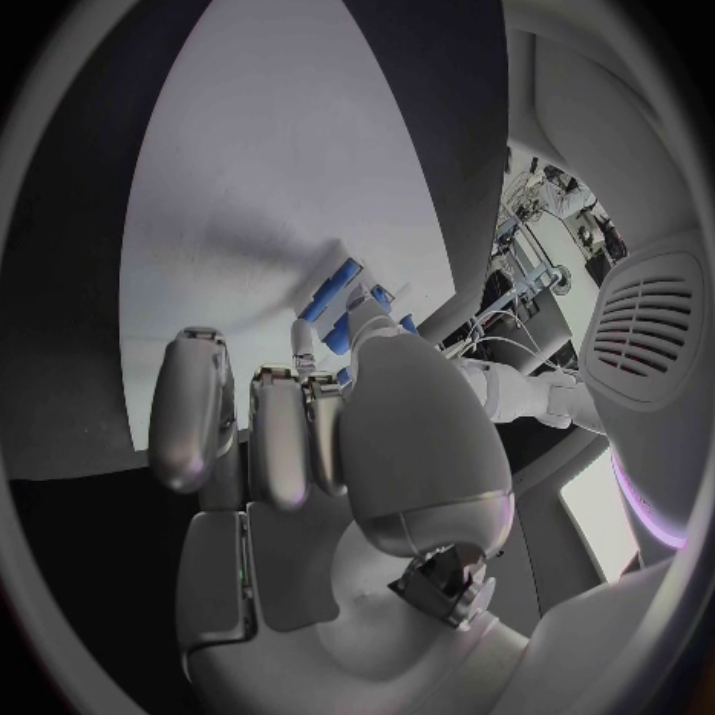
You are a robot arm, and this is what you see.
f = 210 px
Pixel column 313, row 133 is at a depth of 0.068 m.
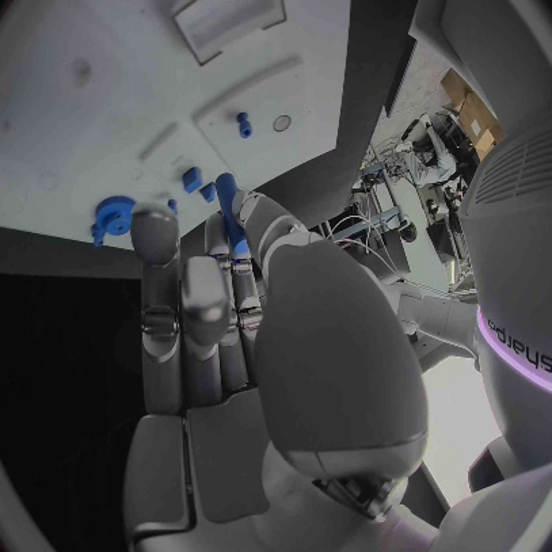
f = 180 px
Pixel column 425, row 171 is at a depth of 1.795 m.
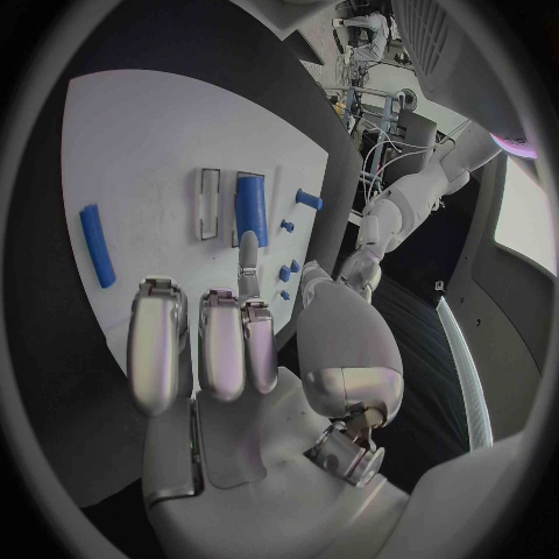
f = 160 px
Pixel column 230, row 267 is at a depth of 0.203 m.
